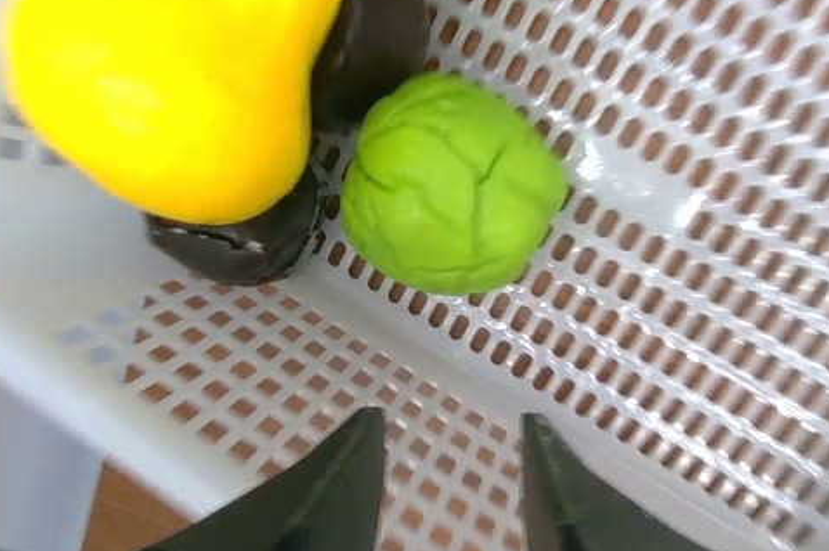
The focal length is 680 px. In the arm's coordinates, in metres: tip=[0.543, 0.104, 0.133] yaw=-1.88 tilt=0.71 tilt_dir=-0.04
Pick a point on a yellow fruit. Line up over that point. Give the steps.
Yellow fruit: at (160, 47)
Where the gripper would land: (531, 326)
Gap right in the picture ≈ -0.069 m
Gap up in the picture ≈ 0.082 m
Picture right, in the arm's axes = (cos(yaw), sin(yaw)) = (cos(-1.88), sin(-1.88)) = (-0.304, -0.953)
Picture up, in the arm's axes = (-sin(yaw), cos(yaw)) = (0.953, -0.304)
Move = gap right × picture right + gap up × picture up = -0.069 × (-0.304, -0.953) + 0.082 × (0.953, -0.304) = (0.099, 0.041) m
Target = tip + move = (0.543, 0.104) + (0.099, 0.041) = (0.642, 0.145) m
Length of the move = √(0.099² + 0.041²) = 0.107 m
Lined up already (within 0.02 m)? 0.107 ≥ 0.02, so no
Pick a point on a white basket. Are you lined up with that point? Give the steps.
White basket: at (769, 314)
Where the gripper would land: (531, 326)
Gap right in the picture ≈ 0.086 m
Gap up in the picture ≈ 0.007 m
Picture right, in the arm's axes = (cos(yaw), sin(yaw)) = (cos(-1.88), sin(-1.88)) = (-0.304, -0.953)
Picture up, in the arm's axes = (-sin(yaw), cos(yaw)) = (0.953, -0.304)
Move = gap right × picture right + gap up × picture up = 0.086 × (-0.304, -0.953) + 0.007 × (0.953, -0.304) = (-0.019, -0.084) m
Target = tip + move = (0.543, 0.104) + (-0.019, -0.084) = (0.524, 0.020) m
Length of the move = √((-0.019)² + (-0.084)²) = 0.086 m
Lined up (within 0.02 m)? 0.086 ≥ 0.02, so no
